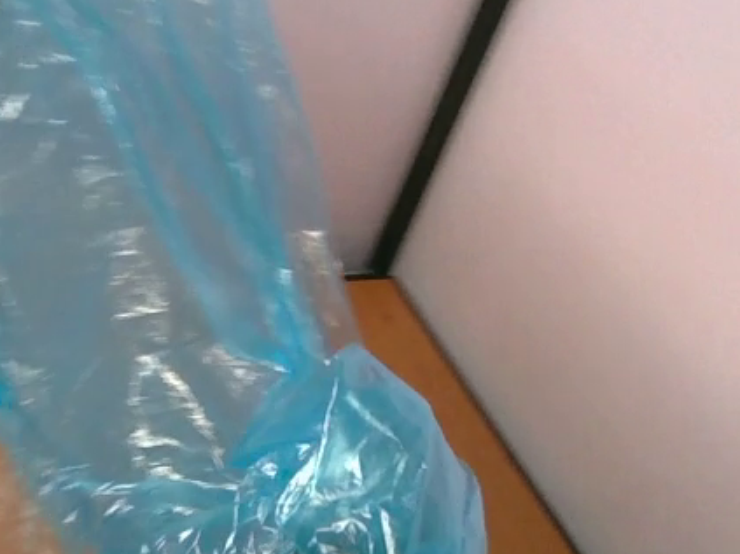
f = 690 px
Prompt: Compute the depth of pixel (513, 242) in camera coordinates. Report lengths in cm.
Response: 83.0cm

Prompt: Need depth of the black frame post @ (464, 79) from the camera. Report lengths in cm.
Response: 87.1cm

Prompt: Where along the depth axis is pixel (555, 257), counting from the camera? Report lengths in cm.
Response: 77.4cm

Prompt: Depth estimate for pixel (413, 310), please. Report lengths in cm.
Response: 97.7cm

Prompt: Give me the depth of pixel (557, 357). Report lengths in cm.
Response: 77.8cm

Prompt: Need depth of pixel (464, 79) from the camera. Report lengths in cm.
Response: 87.1cm

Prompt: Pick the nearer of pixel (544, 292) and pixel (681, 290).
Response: Pixel (681, 290)

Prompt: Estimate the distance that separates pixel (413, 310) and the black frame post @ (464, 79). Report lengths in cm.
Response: 31.9cm

